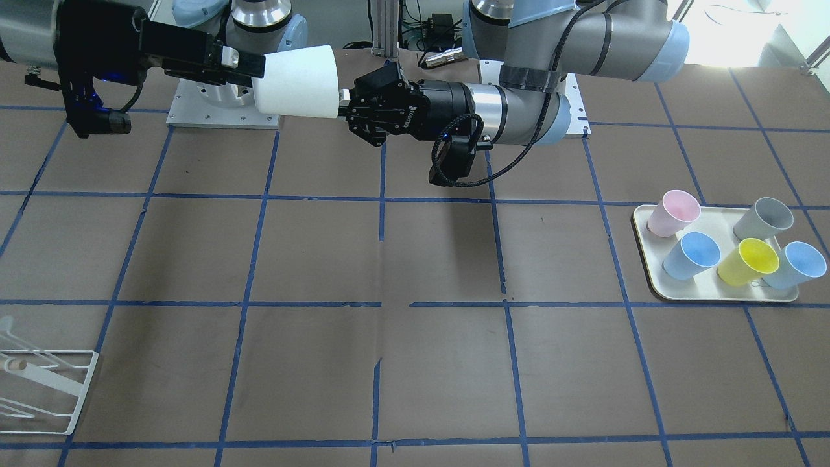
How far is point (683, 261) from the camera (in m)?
0.858
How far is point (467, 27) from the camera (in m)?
0.940
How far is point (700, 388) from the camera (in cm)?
79.8
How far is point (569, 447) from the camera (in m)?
0.744
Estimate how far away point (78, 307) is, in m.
0.824
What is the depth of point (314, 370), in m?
0.789
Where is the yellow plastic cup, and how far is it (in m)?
(751, 259), 0.884 m
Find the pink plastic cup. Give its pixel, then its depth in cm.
(676, 209), 93.8 cm
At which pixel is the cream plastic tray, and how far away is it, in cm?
(707, 261), 86.9 cm
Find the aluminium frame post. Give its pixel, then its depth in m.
(386, 13), 1.092 m
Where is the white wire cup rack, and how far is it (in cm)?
(43, 391), 74.4 cm
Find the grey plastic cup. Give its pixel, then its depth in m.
(767, 218), 0.925 m
